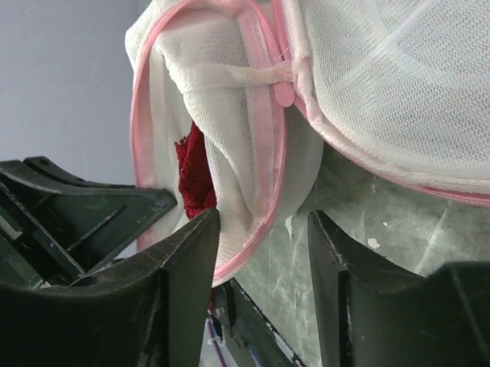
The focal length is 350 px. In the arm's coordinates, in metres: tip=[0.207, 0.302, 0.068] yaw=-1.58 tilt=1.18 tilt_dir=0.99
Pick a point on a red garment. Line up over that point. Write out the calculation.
Red garment: pixel (196, 187)
Spot straight below the gripper: (264, 216)
Offset right in the picture ≈ -0.045 m
Offset up in the picture ≈ 0.000 m
Picture right, in the arm's axes = (cos(yaw), sin(yaw)) = (cos(-1.58), sin(-1.58)) = (-0.009, -1.000)
Picture up, in the arm's axes = (-sin(yaw), cos(yaw)) = (1.000, -0.009)
Move = offset right · picture right + offset up · picture up = -0.045 · (-0.009, -1.000) + 0.000 · (1.000, -0.009) = (0.000, 0.045) m
Target = tip + move = (0.207, 0.302) + (0.000, 0.045) = (0.207, 0.347) m
Distance to move = √(0.000² + 0.045²) = 0.045 m
Lined up before moving (within 0.02 m)? 0.045 ≥ 0.02, so no
